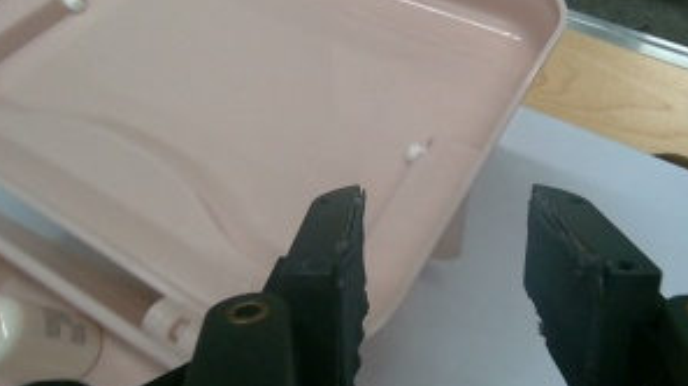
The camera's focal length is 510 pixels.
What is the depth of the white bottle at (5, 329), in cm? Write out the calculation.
Physical size ≈ 3.1 cm
Opposite edges: (5, 296), (5, 375)
Size in the image = 375 - 296 = 79 px
Depth = focal length · physical size / size in the image = 510 · 3.1 / 79 = 20.0 cm
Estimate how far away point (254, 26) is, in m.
0.205
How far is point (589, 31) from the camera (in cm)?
110.1
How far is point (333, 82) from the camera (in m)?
0.187
